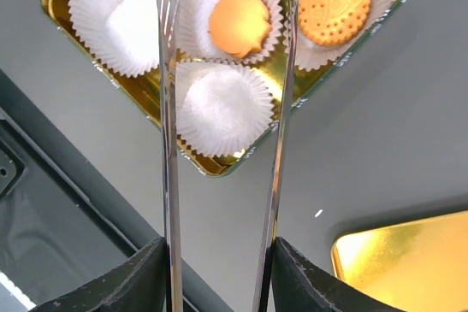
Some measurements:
If the dotted orange biscuit is handed over to where the gold lid sits, which way does it travel in the image, right or left?
=> right
With the camera turning rightward, would whatever is at the centre of the current view leave the shot later or earlier than the dotted orange biscuit?
=> earlier
After a horizontal flip of the image, would the gold lid sit on the left side of the round orange cookie?
=> yes
